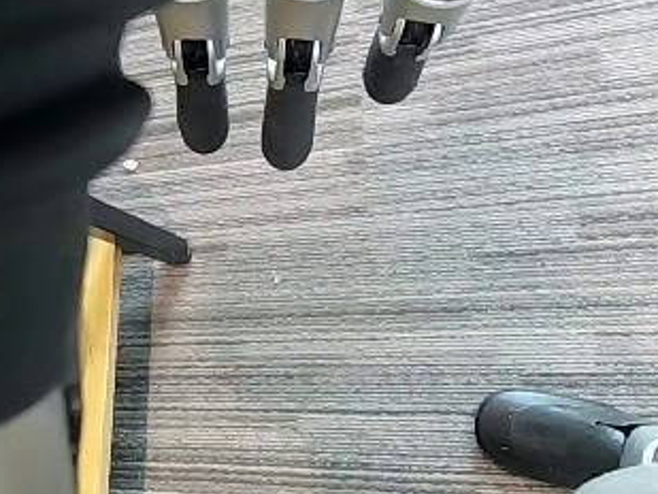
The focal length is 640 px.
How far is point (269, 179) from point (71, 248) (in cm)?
59.2

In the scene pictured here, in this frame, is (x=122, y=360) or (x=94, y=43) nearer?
(x=94, y=43)

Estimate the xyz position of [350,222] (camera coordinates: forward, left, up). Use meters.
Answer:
(0.621, -0.019, 0.024)

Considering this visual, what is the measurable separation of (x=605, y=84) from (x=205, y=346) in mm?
439

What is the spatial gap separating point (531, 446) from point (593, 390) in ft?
0.225

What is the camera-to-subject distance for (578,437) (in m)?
0.535

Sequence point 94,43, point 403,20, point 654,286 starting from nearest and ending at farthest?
point 94,43, point 403,20, point 654,286

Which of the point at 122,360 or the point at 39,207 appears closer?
the point at 39,207

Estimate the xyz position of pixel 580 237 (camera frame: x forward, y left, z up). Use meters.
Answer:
(0.577, -0.209, 0.010)

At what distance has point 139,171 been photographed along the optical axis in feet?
2.248

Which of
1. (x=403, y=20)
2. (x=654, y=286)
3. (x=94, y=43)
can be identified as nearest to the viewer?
(x=94, y=43)

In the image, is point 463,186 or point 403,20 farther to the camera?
point 463,186

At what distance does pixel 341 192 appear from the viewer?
2.058 ft

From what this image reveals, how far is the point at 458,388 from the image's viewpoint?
0.581m

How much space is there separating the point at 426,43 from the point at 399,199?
1.518 feet

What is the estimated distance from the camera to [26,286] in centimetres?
5.5

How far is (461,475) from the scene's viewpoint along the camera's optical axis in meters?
0.572

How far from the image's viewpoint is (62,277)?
5.9 cm

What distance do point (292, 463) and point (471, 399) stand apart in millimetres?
166

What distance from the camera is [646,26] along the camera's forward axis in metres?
0.588

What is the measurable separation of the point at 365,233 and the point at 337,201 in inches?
1.62

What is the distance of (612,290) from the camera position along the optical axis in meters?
0.567

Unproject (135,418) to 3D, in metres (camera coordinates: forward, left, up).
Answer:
(0.642, 0.193, -0.170)
